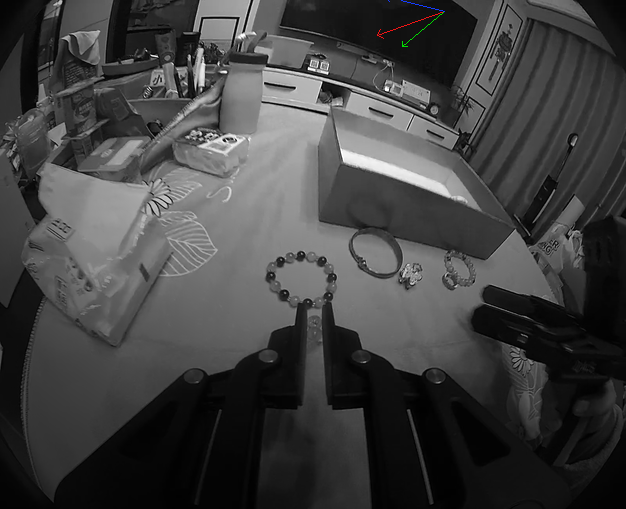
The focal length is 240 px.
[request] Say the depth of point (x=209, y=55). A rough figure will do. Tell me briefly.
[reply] About 1.2 metres from the camera.
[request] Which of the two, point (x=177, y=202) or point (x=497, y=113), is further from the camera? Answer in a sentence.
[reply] Point (x=497, y=113) sits farther back.
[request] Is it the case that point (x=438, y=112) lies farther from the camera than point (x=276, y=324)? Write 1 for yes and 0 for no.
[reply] 1
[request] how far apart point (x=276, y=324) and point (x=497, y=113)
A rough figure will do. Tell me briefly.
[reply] approx 3.1 metres
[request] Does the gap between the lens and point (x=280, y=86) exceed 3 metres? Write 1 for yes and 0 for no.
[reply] 0
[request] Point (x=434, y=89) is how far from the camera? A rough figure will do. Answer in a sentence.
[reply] Its depth is about 1.8 metres.
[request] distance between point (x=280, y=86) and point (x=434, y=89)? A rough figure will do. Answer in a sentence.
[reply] It comes to 1.5 metres.
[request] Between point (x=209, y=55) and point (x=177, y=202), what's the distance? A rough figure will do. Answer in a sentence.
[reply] My estimate is 1.8 metres.
